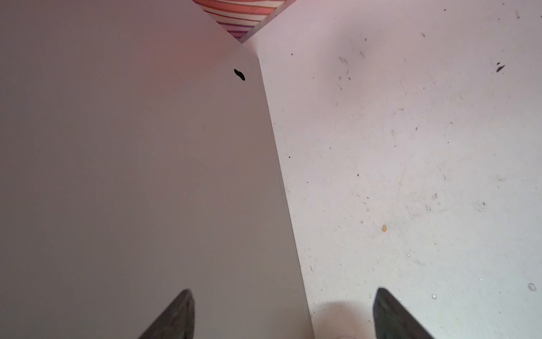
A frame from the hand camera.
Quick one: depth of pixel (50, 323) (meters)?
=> 0.134 meters
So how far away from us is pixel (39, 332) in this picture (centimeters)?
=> 13.0 centimeters
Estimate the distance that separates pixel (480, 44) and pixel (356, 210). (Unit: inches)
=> 8.7 inches
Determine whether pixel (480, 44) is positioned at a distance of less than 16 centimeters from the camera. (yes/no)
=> No
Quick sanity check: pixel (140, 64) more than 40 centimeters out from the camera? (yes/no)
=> No
